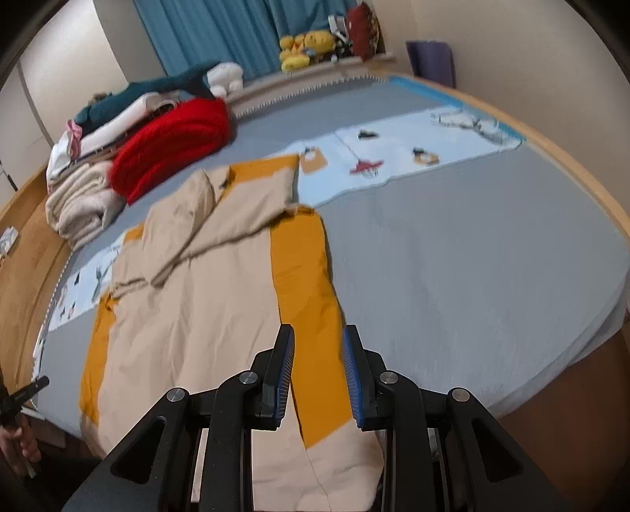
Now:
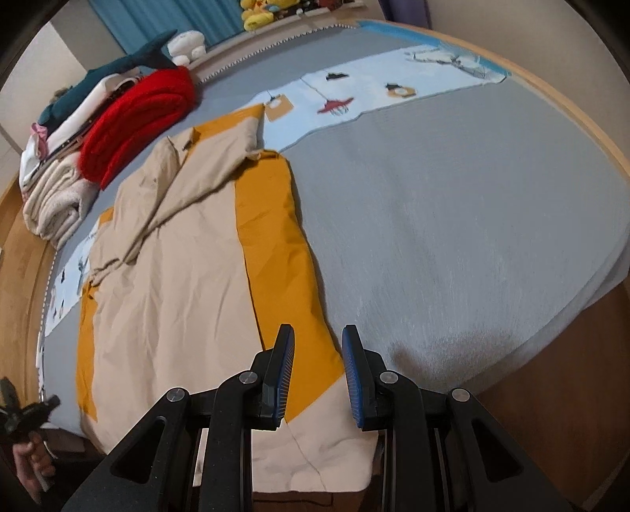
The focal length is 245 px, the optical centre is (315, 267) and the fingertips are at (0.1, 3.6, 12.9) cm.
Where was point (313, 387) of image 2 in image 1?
[333, 420]
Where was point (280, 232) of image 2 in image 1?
[314, 286]
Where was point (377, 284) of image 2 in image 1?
[394, 338]
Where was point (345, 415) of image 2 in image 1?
[359, 444]
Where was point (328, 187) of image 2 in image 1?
[357, 249]
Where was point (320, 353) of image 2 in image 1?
[342, 390]
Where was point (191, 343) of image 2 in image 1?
[219, 372]
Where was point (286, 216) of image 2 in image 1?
[320, 273]
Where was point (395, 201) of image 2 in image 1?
[414, 266]
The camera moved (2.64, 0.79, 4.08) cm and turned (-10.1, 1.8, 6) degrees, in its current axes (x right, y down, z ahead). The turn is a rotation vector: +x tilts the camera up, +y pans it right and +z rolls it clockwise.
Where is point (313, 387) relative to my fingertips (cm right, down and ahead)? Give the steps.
Same point in image 1: (333, 420)
Lens distortion: too large to triangulate
Depth ~ 19.5 cm
Right of the camera ~ -0.2 cm
Down from the camera ~ 10.5 cm
From the fingertips = (right, down, depth) - fingertips = (-0.2, 10.5, 19.5) - (0.1, 3.6, 12.9) = (-0.3, 6.9, 6.6) cm
If I closed now, would that point be between the fingertips? no
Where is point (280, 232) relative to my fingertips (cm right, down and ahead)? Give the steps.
Same point in image 1: (314, 286)
Lens distortion: small
Without the rotation = (314, 286) rotated by (10.1, -1.8, -6) degrees = (306, 243)
Parallax in x = 306 - 280 = 26 px
Pixels from centre = 306 - 315 = -9 px
Depth = (focal length * move right - pixels from centre * move ahead) / parallax = (245 * 2.64 - (-9) * 4.08) / 26 = (646.8 - (-36.72)) / 26 = 683.52 / 26 = 26.3 cm
Right of the camera = (x - centre x) * depth / focal length = (280 - 315) * 26.3 / 245 = -3.8 cm
Down from the camera = (y - centre y) * depth / focal length = (232 - 267) * 26.3 / 245 = -3.8 cm
From the fingertips = (right, down, depth) - fingertips = (-3.8, -3.8, 26.3) - (0.1, 3.6, 12.9) = (-3.9, -7.4, 13.4) cm
If I closed now, would that point be between the fingertips? no
